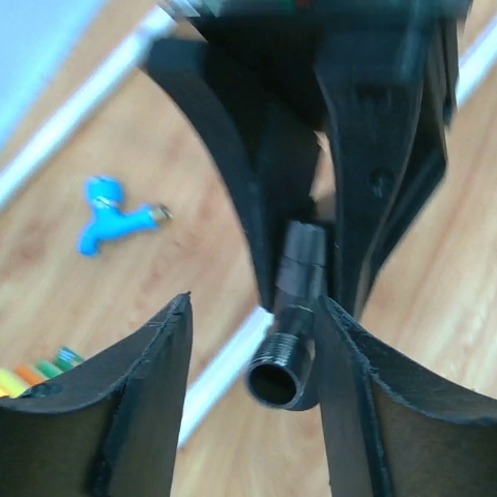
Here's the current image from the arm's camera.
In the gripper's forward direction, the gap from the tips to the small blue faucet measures twenty-five centimetres.
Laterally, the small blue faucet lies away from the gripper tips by sixteen centimetres to the left.
